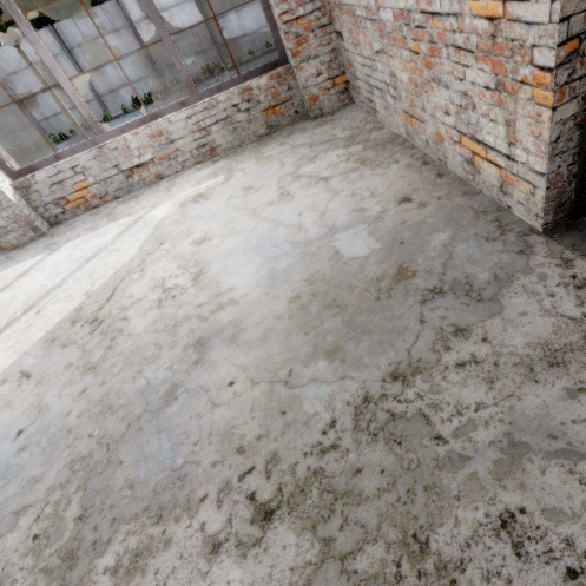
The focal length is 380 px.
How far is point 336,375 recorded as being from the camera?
208 cm

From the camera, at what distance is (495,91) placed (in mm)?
2060

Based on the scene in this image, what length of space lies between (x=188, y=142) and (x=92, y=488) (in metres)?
4.24

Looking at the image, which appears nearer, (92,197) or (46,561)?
(46,561)

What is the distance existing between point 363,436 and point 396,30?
3060mm

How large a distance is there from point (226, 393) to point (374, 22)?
3.37 m

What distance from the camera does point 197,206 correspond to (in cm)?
429

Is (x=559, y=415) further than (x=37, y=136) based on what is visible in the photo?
No

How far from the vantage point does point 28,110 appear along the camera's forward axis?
1691 cm

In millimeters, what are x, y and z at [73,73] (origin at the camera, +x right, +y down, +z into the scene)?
(-9287, -9403, 16333)

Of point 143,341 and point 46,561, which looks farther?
point 143,341

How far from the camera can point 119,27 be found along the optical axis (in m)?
15.7

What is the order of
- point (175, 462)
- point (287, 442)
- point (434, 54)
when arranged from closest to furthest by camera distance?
1. point (287, 442)
2. point (175, 462)
3. point (434, 54)

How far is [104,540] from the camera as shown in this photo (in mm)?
1950

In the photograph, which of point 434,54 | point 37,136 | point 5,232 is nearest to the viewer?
point 434,54

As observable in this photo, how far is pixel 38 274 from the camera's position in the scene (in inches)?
177

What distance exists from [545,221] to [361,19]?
2.72 meters

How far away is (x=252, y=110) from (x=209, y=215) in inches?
75.1

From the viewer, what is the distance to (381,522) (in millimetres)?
1538

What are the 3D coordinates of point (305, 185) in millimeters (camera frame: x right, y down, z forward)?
(140, -1094, 3754)

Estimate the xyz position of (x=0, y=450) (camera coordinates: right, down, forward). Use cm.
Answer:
(-186, 100, 266)

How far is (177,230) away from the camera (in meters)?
4.05

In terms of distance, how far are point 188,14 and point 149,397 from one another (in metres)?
18.6
